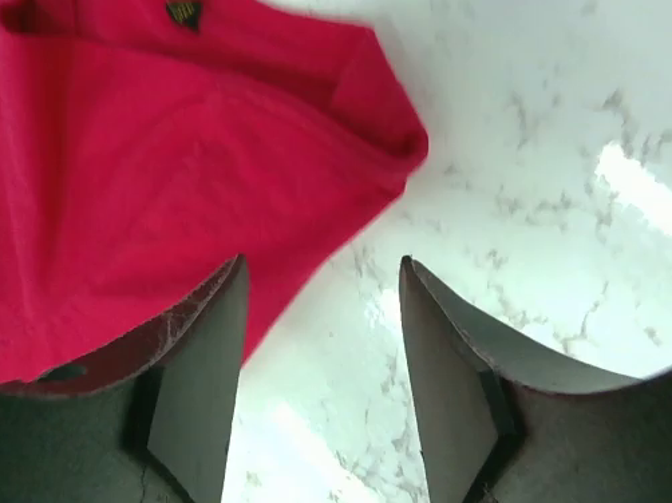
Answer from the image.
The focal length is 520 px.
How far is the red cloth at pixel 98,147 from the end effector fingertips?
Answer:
The gap from the gripper tips to the red cloth at pixel 98,147 is around 14.7 cm.
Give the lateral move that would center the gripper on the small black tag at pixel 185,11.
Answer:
For the fingers to line up with the small black tag at pixel 185,11, the hand should shift 5.4 cm left.
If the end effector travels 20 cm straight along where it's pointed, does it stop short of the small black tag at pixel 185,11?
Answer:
no
